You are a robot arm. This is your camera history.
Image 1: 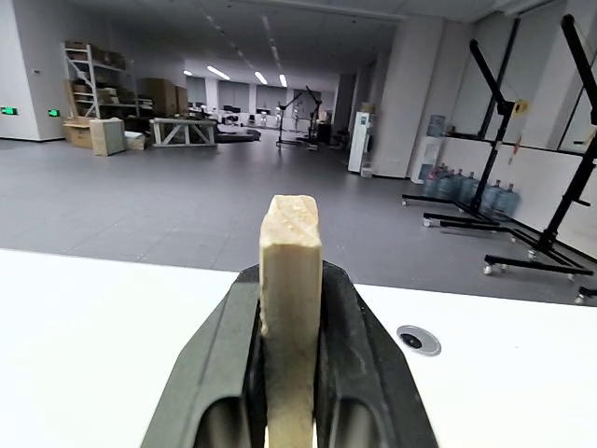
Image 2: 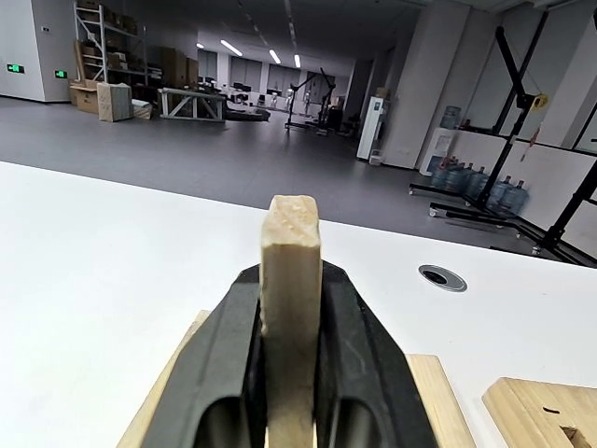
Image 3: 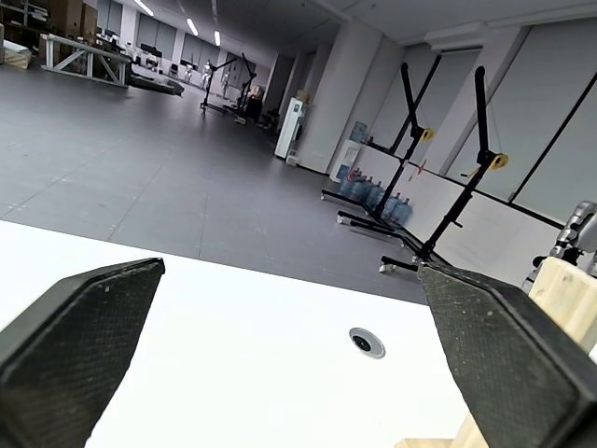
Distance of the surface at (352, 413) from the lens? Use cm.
31 centimeters.

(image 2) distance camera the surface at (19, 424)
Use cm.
14 centimeters.

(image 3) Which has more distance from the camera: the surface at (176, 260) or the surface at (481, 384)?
The surface at (176, 260).

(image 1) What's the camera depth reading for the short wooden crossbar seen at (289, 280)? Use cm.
6 centimeters.

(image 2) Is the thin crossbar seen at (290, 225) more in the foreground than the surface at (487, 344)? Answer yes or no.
Yes.

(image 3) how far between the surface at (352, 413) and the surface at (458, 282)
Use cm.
29 centimeters.

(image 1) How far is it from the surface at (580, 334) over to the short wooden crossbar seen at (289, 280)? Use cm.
60 centimeters.

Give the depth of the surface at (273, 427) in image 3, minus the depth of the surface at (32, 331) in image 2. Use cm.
7 centimeters.

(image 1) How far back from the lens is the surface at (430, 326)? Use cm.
43 centimeters.

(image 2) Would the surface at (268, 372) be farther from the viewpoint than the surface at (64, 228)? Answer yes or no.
No.

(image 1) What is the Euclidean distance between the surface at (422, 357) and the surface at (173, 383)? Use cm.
38 centimeters.

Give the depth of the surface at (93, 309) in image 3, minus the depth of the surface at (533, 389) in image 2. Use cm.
-13 centimeters.

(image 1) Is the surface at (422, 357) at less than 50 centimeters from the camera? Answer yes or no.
Yes.

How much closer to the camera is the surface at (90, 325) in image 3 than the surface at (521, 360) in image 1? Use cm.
32 centimeters.

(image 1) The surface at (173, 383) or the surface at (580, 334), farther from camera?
The surface at (580, 334).

